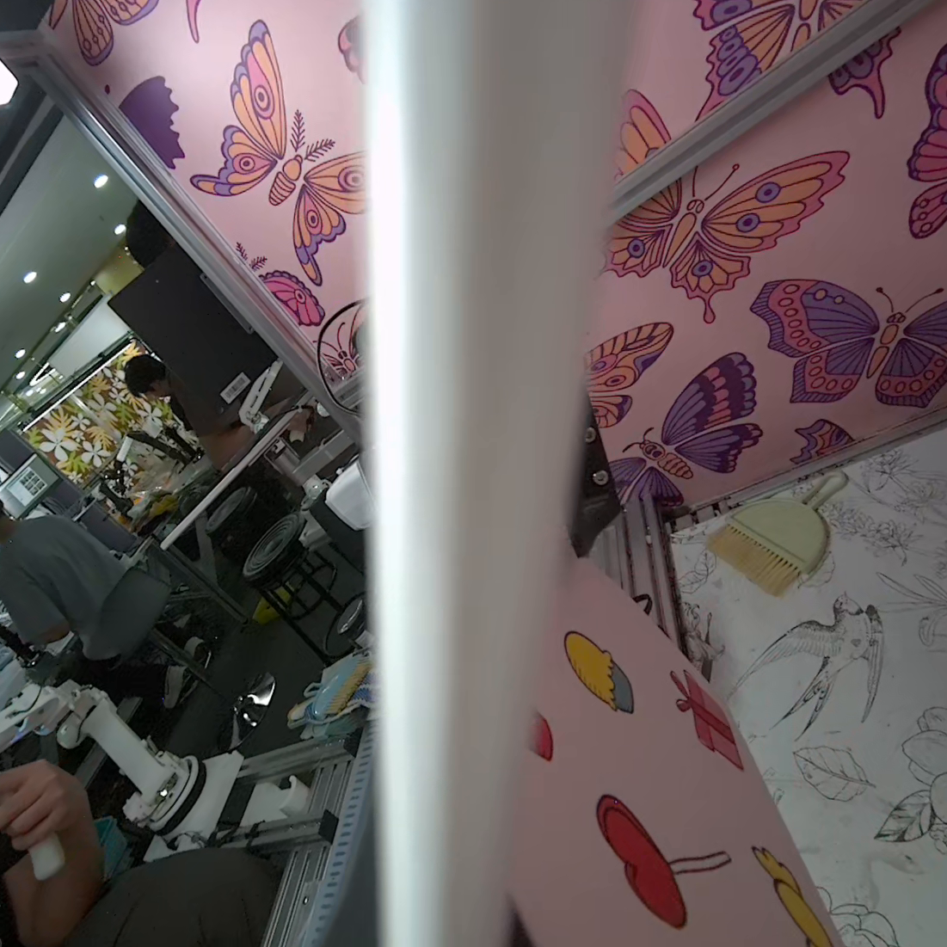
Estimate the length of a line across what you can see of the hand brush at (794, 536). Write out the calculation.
True size ≈ 9.9 cm
Edges: (767, 498), (817, 567)
Apparent size = √((817 - 767)² + (567 - 498)²) = 85 px
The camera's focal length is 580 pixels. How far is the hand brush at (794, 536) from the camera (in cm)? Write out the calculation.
Distance from the camera = focal length × true size / apparent size = 580 × 9.9 / 85 = 67.6 cm
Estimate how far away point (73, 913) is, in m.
0.066
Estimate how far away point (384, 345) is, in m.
0.075
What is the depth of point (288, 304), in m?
0.810
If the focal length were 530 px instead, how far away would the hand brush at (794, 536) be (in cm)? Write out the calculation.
Distance from the camera = focal length × true size / apparent size = 530 × 9.9 / 85 = 61.7 cm
